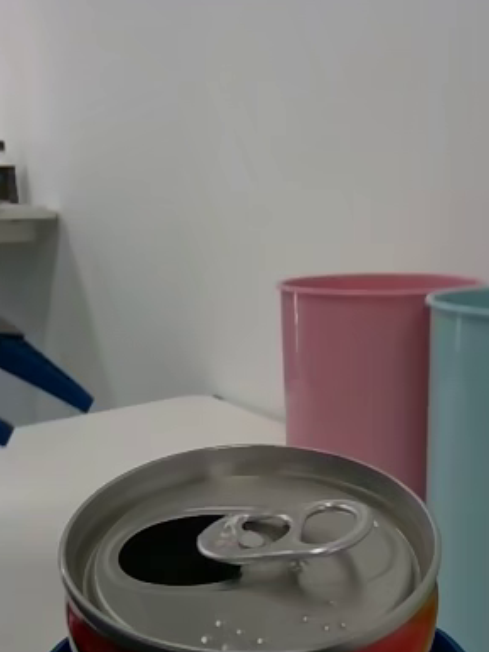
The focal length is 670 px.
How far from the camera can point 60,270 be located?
1.59 meters

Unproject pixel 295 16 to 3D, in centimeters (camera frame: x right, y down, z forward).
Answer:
(6.0, -36.3, 83.2)

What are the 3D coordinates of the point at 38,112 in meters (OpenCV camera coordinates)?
(-0.461, -0.471, 1.554)

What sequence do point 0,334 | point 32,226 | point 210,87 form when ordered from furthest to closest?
point 32,226 → point 210,87 → point 0,334

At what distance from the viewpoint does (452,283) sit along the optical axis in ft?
1.85

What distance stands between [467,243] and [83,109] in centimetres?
93.2

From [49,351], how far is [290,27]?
1.13 metres

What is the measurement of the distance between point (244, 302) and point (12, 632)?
2.044 ft

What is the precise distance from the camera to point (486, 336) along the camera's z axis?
13.74 inches

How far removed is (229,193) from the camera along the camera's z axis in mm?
985

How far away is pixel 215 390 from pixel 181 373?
108 mm

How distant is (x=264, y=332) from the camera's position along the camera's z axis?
3.122 feet

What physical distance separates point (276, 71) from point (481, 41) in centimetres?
30.2

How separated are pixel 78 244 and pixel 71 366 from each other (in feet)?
1.03

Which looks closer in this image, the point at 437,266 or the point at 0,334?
the point at 0,334

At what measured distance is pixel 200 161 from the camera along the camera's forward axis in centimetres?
103.9

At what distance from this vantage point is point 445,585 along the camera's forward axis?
0.40 meters

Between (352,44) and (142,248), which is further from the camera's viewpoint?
(142,248)

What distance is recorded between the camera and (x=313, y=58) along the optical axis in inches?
32.06

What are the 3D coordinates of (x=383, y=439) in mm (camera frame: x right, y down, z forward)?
(100, 82, 472)

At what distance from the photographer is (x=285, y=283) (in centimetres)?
56.2

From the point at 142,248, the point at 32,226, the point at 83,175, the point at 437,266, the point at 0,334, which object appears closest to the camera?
the point at 0,334

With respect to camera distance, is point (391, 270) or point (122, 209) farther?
point (122, 209)
